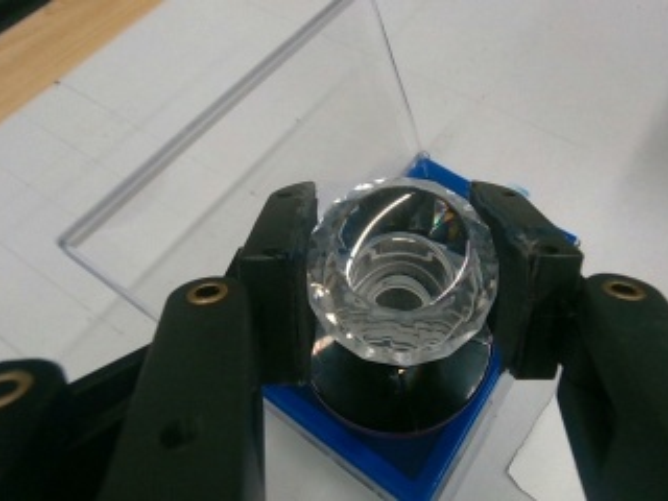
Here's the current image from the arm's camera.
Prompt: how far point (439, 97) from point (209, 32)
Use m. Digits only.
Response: 0.155

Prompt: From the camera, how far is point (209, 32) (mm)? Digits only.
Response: 299

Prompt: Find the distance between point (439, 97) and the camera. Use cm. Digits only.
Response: 26.0

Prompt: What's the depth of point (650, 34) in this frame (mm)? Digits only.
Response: 273

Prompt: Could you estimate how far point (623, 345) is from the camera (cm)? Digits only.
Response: 6.0

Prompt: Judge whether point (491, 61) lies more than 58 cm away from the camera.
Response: nope

